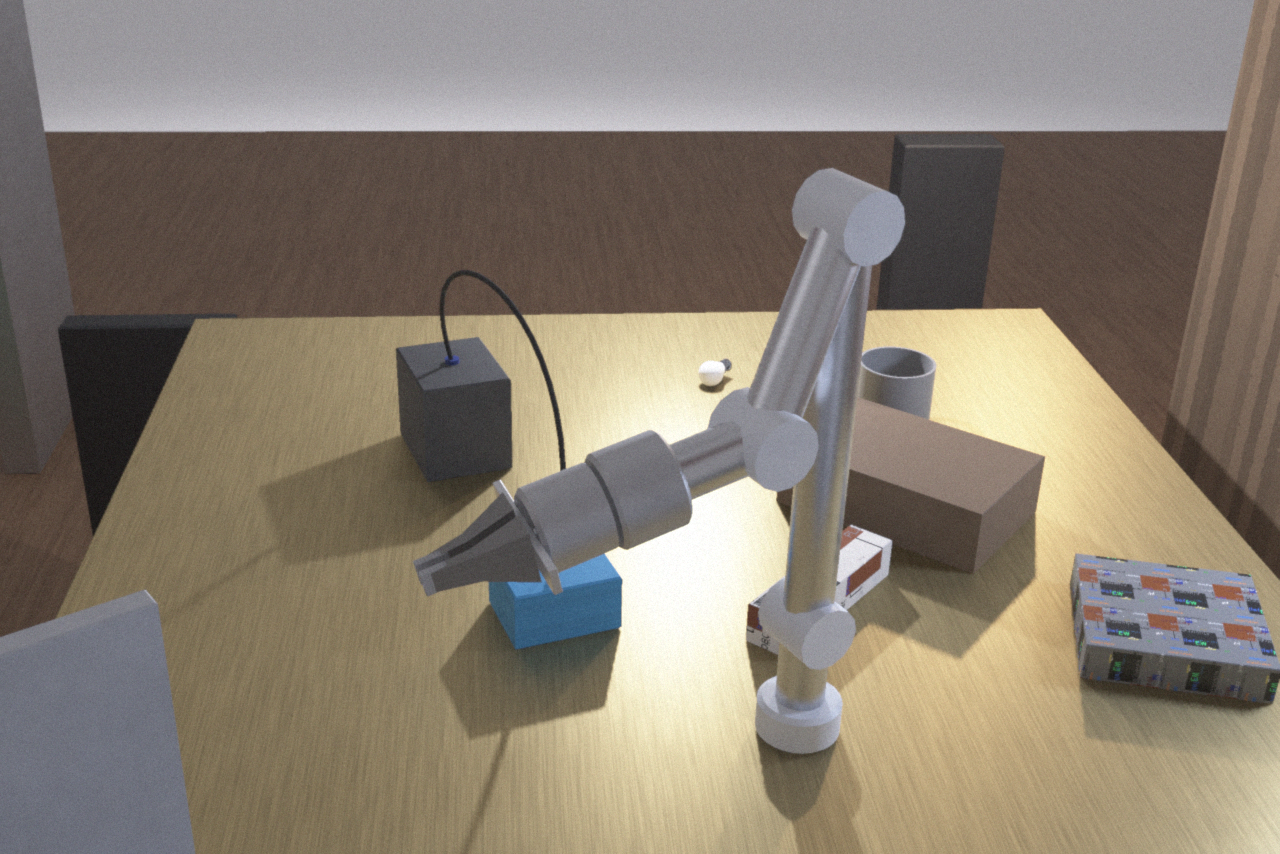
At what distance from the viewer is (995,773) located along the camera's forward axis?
1169 millimetres

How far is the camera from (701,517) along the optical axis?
152.0 cm

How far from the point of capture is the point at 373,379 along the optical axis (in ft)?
5.91

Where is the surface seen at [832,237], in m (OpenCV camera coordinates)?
(0.131, -0.129, 0.991)

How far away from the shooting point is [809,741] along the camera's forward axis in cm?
117.5

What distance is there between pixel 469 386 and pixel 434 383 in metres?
0.04

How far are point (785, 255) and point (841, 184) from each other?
369.6 centimetres

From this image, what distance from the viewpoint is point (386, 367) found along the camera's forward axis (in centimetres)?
183.3

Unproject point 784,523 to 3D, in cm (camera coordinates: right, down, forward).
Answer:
(15.0, 10.0, 151.3)

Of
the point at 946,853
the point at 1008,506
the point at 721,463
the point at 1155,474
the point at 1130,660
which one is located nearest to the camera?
the point at 721,463

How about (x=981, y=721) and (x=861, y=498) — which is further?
(x=861, y=498)

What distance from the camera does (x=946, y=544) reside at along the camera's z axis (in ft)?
4.72

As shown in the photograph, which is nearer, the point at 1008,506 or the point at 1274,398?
the point at 1008,506

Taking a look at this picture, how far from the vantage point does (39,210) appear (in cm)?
329.6

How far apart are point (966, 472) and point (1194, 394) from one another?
2.530 feet

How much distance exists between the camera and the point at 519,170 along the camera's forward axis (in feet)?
17.73

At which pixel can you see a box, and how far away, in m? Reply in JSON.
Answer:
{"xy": [936, 486], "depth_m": 1.451}

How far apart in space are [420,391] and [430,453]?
7.1cm
